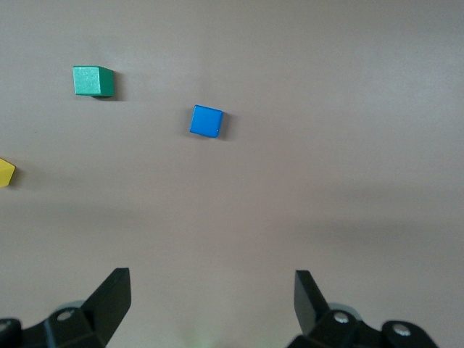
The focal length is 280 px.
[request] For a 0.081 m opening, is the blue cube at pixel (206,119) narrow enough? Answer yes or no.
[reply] Yes
